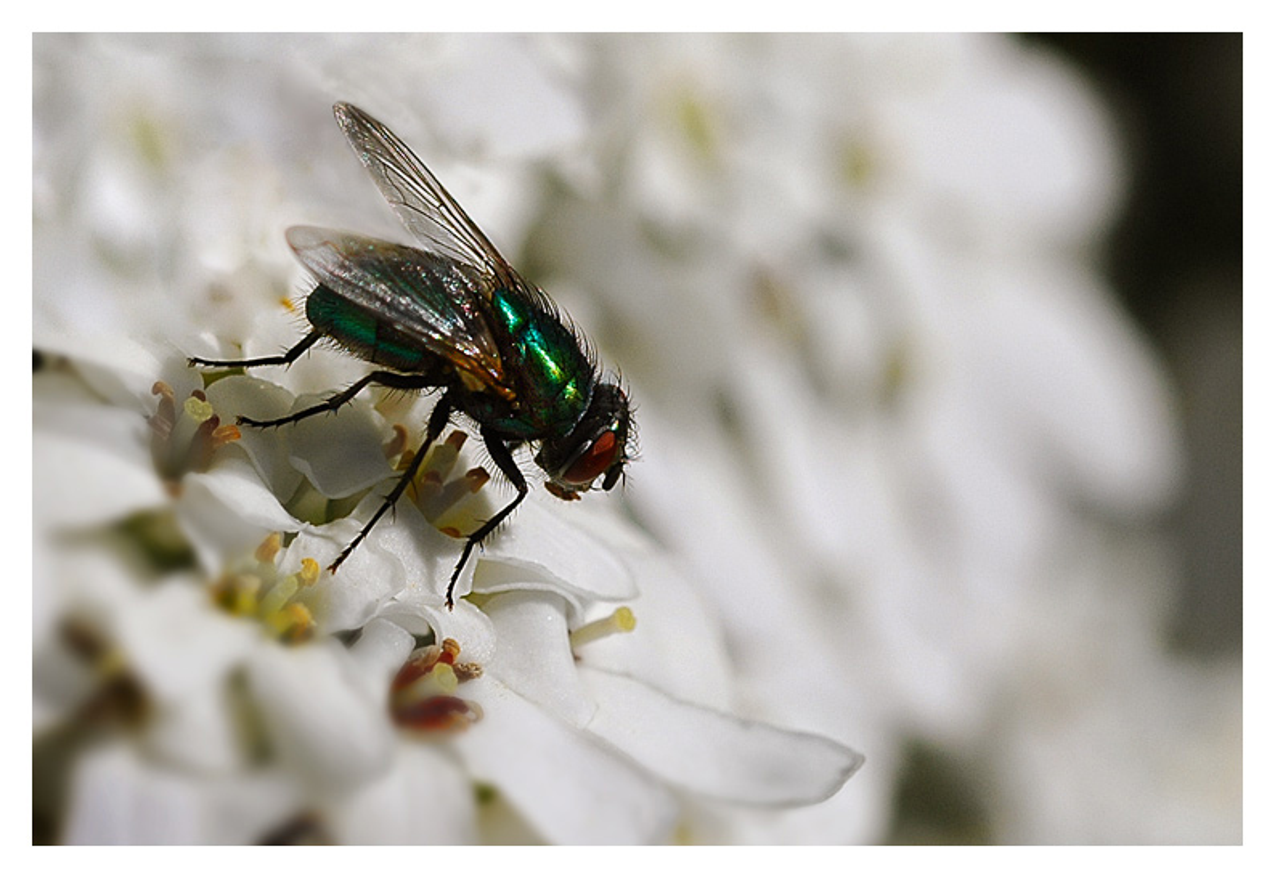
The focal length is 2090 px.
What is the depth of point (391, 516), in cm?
4.9
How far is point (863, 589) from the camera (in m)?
0.07
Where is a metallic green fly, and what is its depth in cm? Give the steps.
Position in the image: (452, 339)
Edge pixels: (336, 108), (606, 488)
Size in pixels = √((606 - 336)² + (488 - 108)²) = 466 px
Physical size ≈ 1.1 cm
Distance = focal length · physical size / size in pixels = 2090 · 1.1 / 466 = 4.9 cm
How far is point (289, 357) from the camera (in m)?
0.05
